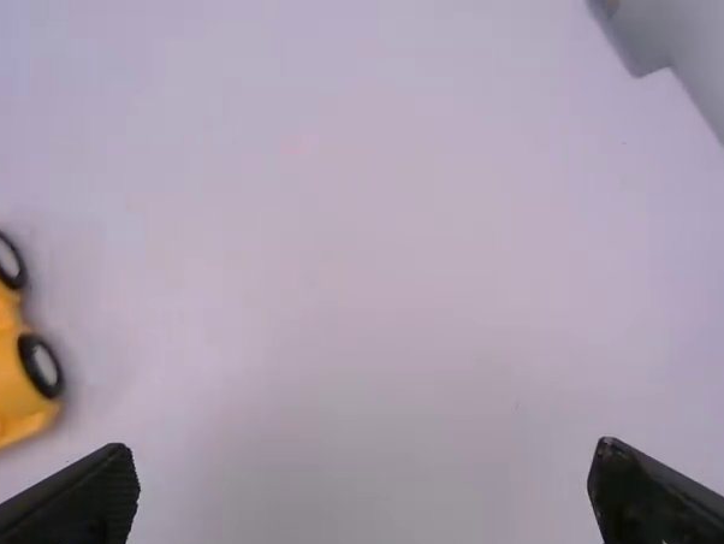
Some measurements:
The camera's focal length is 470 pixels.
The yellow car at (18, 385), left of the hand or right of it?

That's left.

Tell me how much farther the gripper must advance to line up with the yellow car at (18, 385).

About 2.6 in.

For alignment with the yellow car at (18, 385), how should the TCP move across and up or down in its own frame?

The gripper should go 4.9 in to the left and 1.2 in down.

